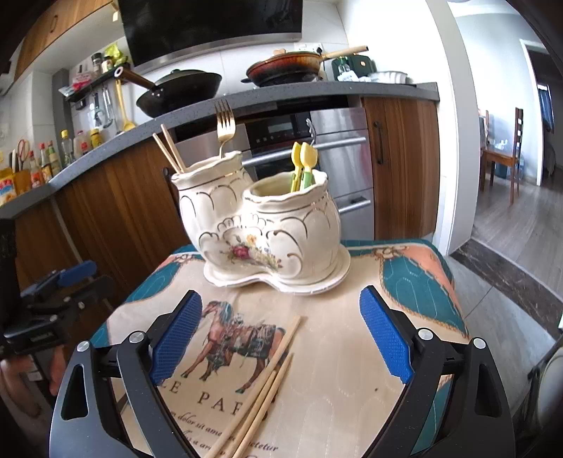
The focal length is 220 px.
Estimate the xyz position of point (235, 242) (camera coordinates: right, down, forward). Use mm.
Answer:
(-46, 10, 211)

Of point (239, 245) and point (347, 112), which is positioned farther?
point (347, 112)

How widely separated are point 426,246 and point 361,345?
180mm

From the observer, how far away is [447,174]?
744mm

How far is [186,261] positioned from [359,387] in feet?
1.012

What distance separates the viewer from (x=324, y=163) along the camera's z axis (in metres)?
0.623

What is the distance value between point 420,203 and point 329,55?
736 mm

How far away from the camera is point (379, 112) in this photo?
0.600 meters

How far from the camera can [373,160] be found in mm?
664

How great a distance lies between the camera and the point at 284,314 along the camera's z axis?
21.0 cm

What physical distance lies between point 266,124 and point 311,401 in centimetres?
59.0

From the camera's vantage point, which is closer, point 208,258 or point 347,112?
point 208,258

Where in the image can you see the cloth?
(334,352)

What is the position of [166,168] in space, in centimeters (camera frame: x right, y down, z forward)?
(-30.1, -16.7, 49.5)

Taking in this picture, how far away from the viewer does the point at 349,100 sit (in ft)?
2.065

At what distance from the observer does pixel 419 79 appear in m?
0.649

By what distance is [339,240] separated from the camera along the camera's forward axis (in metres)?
0.208

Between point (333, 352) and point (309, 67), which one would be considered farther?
point (309, 67)
